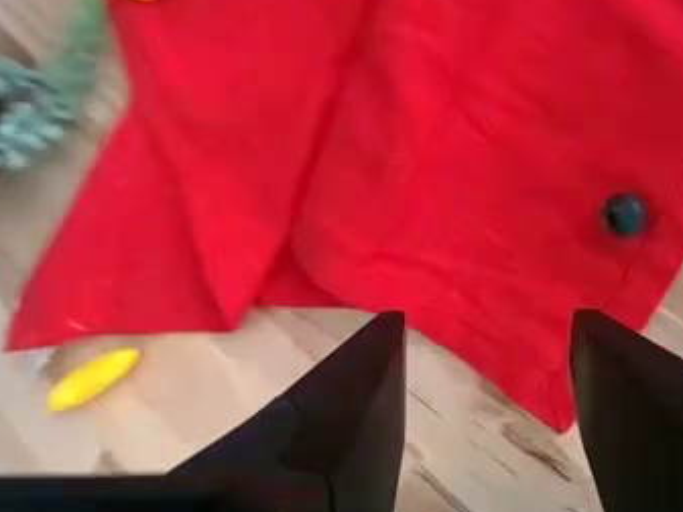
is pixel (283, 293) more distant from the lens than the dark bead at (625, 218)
Yes
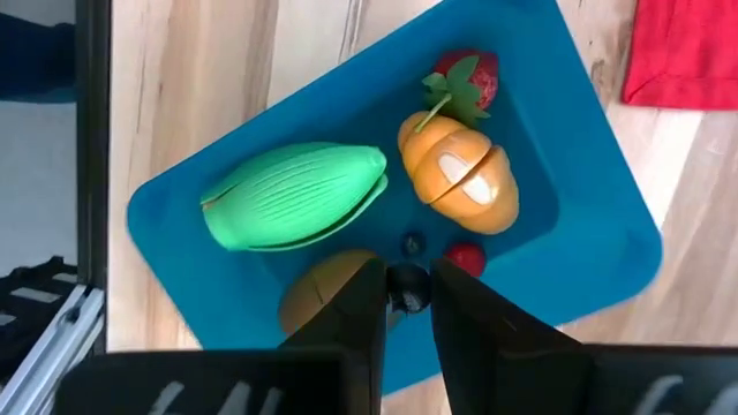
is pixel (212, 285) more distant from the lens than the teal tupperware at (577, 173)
Yes
